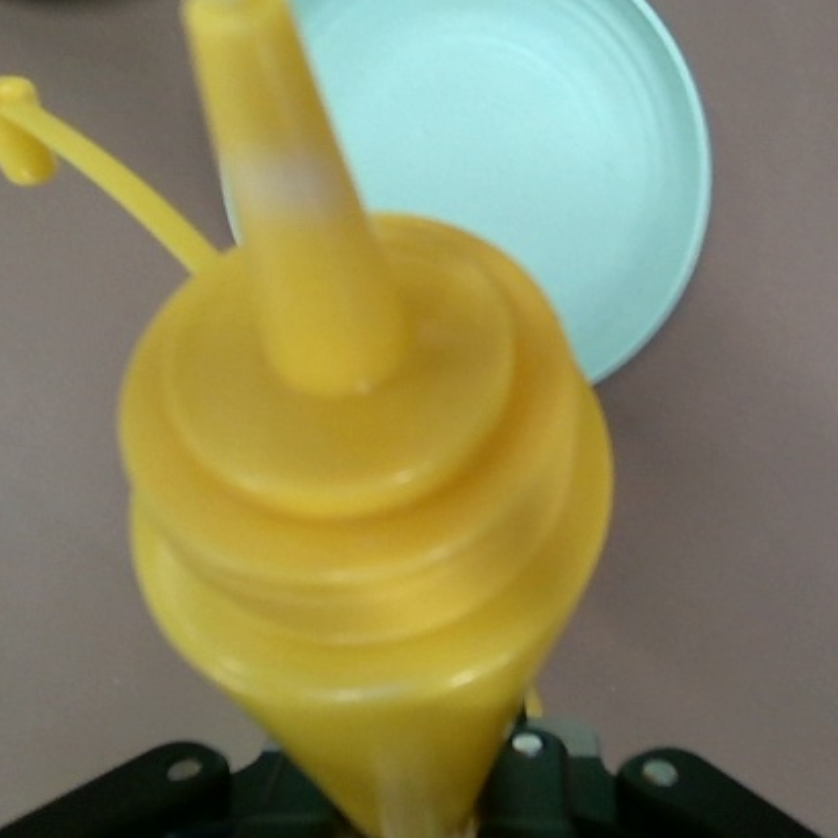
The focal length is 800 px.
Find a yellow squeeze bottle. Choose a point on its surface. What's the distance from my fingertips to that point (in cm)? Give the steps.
Where the fingertips would meet: pixel (451, 687), depth ≈ 16.4 cm
Yellow squeeze bottle: pixel (363, 437), depth ≈ 6.2 cm
Forward = object depth − fingertip depth = 6.2 − 16.4 = -10.2 cm
Right of the fingertips ≈ 0.0 cm
Down from the fingertips ≈ -5.7 cm
Distance = √(forward² + right² + down²) = √((-10.2)² + 0.0² + (-5.7)²) = 11.7 cm
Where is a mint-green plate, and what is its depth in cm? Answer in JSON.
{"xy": [509, 89], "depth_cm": 32.4}
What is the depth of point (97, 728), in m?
0.521
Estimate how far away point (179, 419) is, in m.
0.062
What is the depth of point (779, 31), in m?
0.312
